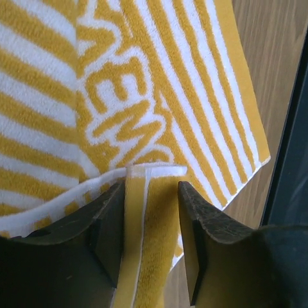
Guess how far point (198, 66) is from the lens. Along the camera's viewing axis, point (198, 66) is 0.176 m out.
Guess how far point (10, 177) is from the lens. Along the camera's viewing axis, point (10, 177) is 0.117 m out.
Guess how far the towel at (33, 96) is from the lens. Along the camera's viewing axis, the towel at (33, 96) is 0.111 m out.
